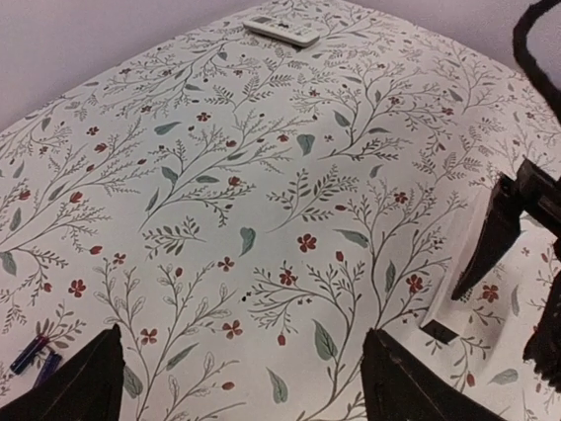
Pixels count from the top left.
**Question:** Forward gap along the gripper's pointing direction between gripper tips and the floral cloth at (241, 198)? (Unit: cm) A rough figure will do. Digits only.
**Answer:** 21

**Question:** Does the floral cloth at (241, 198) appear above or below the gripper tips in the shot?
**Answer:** above

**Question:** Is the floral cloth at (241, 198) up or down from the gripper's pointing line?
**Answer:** down

